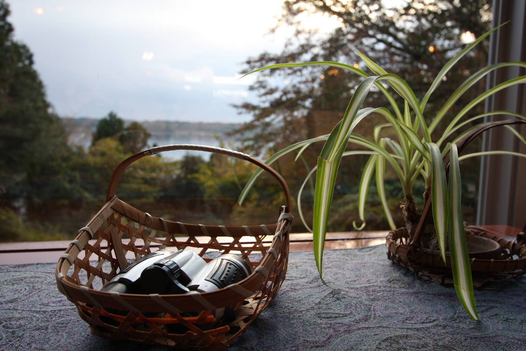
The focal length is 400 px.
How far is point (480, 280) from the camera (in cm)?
53.4
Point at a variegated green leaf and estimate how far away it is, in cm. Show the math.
Location: (459, 240)
Endpoints: (452, 144), (472, 317)
Span in pixels = sqrt((472 - 452)**2 + (317 - 144)**2) = 174 px
Real span ~ 17.7 cm
Distance = focal length * real span / span in pixels = 400 * 17.7 / 174 = 40.7 cm
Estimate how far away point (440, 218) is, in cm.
42.9
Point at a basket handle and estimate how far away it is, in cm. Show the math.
Location: (194, 148)
Endpoints: (120, 164), (284, 180)
Span in pixels = sqrt((284 - 120)**2 + (180 - 164)**2) = 165 px
Real span ~ 19.8 cm
Distance = focal length * real span / span in pixels = 400 * 19.8 / 165 = 48.0 cm
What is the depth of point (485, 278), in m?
0.535
